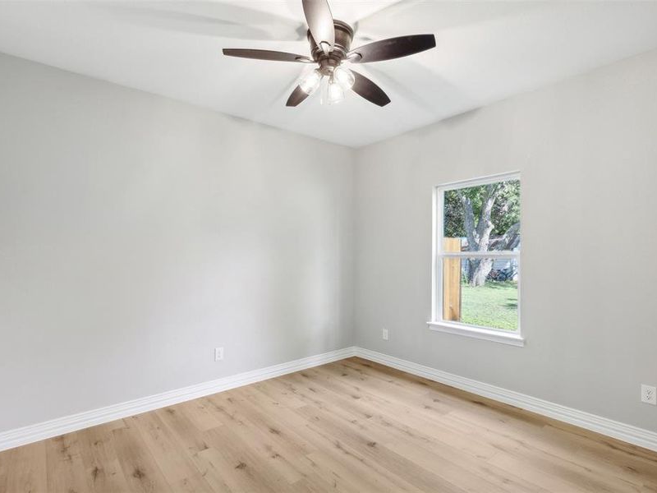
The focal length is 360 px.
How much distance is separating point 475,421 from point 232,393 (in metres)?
2.08

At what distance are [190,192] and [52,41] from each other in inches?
53.3

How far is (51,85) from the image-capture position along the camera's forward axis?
8.33 feet

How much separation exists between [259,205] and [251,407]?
1895 millimetres

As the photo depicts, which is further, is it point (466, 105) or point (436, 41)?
point (466, 105)

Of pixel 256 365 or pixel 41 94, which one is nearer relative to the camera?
pixel 41 94

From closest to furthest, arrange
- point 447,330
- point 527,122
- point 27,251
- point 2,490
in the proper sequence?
point 2,490, point 27,251, point 527,122, point 447,330

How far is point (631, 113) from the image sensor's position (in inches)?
97.8

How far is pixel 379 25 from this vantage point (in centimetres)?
212

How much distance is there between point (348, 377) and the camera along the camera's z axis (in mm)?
3692

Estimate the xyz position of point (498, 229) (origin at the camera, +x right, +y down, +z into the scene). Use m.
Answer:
(1.55, -0.15, 3.30)

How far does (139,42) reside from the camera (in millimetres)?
2279

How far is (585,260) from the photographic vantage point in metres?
2.68

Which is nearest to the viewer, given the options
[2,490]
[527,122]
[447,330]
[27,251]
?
[2,490]

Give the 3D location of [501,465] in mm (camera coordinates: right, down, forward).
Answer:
(1050, 1331, 2195)

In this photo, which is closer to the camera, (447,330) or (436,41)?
(436,41)

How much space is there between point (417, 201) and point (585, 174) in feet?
4.90

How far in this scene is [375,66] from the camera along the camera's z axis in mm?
2563

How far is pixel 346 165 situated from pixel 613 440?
353 centimetres

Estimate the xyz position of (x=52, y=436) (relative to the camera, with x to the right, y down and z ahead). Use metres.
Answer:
(-1.94, 1.34, 2.48)

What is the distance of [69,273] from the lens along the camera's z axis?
2.59 metres

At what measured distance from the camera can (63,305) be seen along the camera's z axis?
2562mm

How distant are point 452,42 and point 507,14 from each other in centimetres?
34
